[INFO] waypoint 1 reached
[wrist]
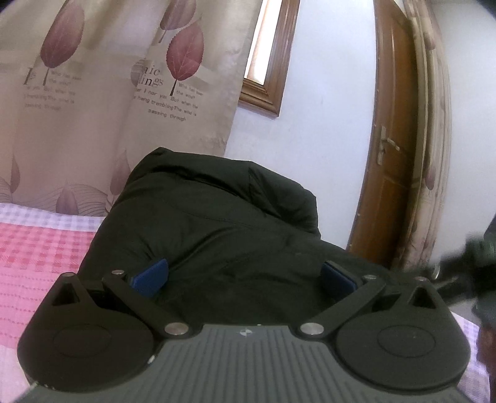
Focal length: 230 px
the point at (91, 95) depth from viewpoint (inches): 13.8
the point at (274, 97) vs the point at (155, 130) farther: point at (274, 97)
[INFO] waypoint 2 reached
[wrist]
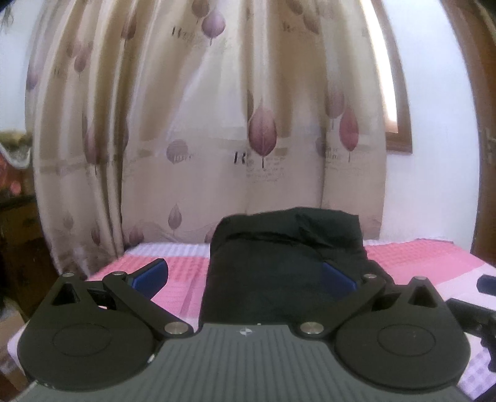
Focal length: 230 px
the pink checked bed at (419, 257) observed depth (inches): 22.1
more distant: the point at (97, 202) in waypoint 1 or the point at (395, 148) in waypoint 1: point at (395, 148) in waypoint 1
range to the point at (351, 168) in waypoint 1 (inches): 31.8
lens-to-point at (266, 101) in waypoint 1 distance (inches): 22.2
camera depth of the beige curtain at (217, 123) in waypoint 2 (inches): 27.9
